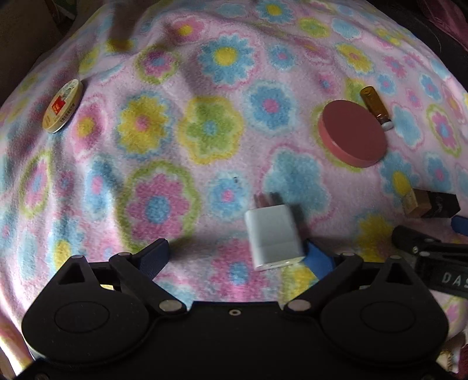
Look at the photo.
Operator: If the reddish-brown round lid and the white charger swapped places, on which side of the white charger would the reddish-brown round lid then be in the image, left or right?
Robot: left
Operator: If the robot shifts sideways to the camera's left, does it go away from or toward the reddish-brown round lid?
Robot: away from
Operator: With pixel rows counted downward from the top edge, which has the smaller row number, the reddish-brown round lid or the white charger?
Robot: the reddish-brown round lid
